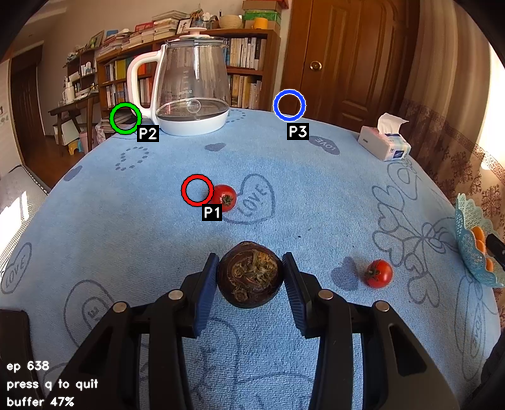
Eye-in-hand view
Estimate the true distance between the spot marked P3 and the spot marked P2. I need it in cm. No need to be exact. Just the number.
147
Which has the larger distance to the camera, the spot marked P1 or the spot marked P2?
spot marked P2
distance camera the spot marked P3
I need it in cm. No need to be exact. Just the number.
117
